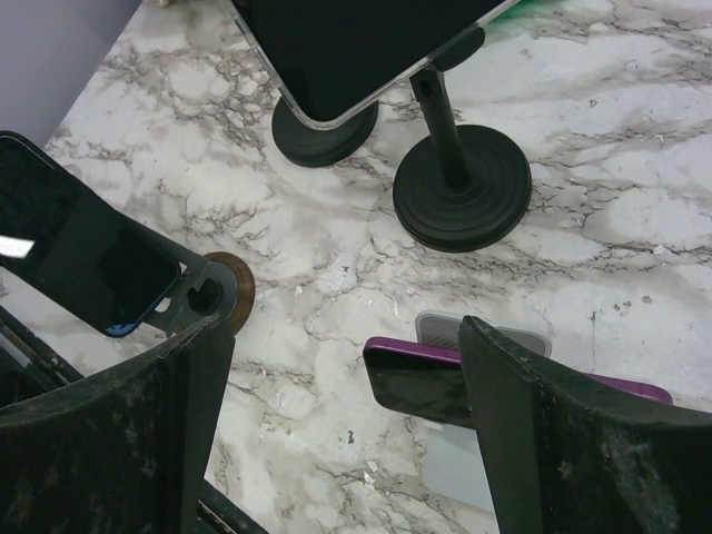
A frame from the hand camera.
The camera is 13.1 in above the table.
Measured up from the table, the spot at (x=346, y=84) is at 7.9 in.
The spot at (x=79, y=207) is 5.7 in above the table.
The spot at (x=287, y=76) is 8.4 in above the table.
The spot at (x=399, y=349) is 4.4 in above the table.
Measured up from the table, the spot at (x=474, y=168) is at 0.7 in.
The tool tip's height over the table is 7.7 in.
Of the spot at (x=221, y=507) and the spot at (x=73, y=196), the spot at (x=221, y=507) is lower.
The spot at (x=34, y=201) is 6.4 in above the table.
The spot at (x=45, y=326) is 0.0 in above the table.
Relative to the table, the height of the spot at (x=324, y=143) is 0.6 in.
